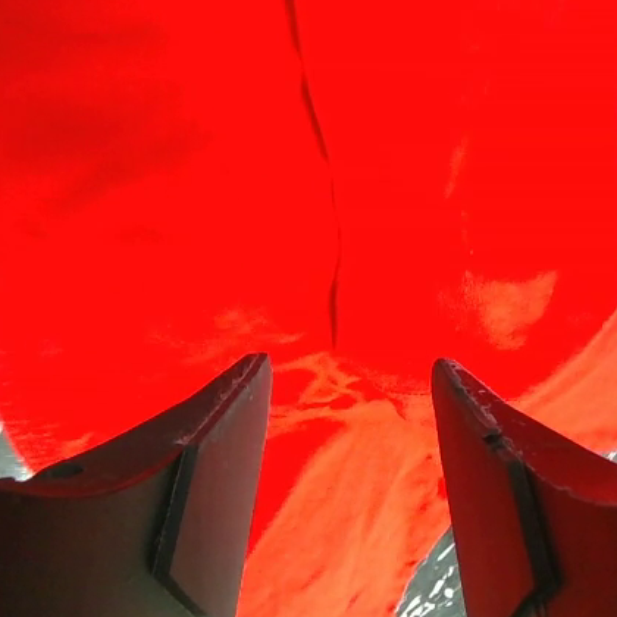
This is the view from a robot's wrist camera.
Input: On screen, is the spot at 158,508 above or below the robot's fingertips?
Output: Below.
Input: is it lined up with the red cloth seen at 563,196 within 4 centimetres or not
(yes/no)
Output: No.
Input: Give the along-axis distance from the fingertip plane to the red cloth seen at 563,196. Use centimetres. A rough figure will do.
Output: 10 centimetres.
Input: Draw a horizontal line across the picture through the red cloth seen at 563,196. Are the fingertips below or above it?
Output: Below.
